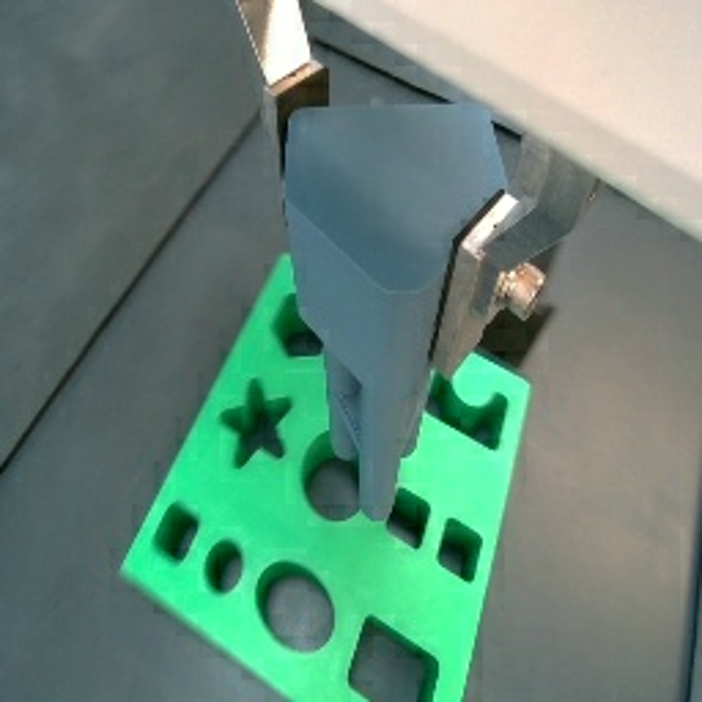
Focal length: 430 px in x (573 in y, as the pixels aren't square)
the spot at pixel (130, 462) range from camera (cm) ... 36.7
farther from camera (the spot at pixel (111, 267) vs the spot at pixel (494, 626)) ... spot at pixel (111, 267)
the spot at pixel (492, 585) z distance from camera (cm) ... 33.6
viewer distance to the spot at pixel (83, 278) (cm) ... 39.4
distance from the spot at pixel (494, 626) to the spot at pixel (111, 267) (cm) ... 41.5
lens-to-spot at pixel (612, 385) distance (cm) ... 40.2
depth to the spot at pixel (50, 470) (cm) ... 36.3
